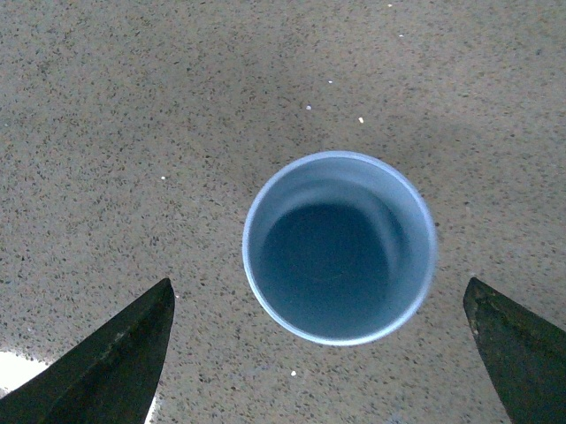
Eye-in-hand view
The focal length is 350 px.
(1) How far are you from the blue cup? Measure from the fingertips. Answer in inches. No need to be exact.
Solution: 6
